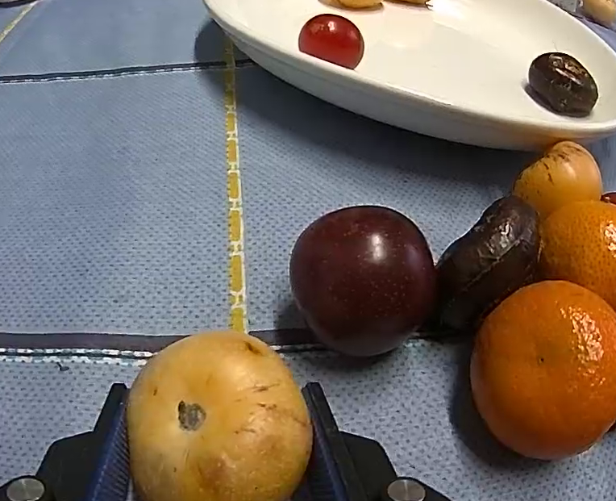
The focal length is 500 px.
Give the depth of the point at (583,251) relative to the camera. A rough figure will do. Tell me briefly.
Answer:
I'd say 132 mm.
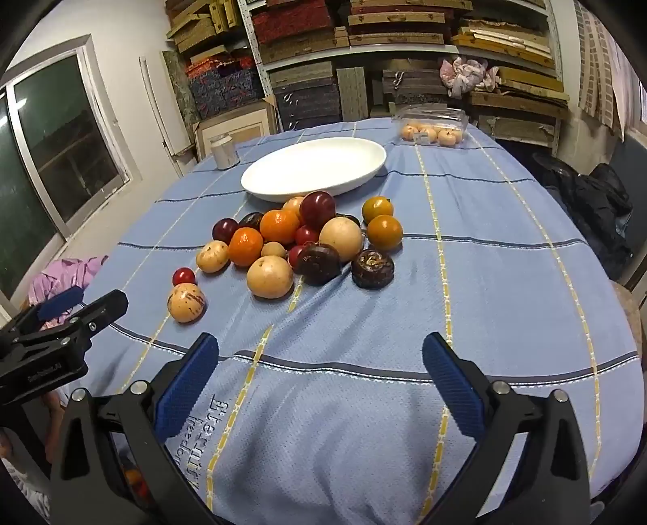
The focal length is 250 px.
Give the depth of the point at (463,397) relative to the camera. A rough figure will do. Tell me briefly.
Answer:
I'd say 67 mm.
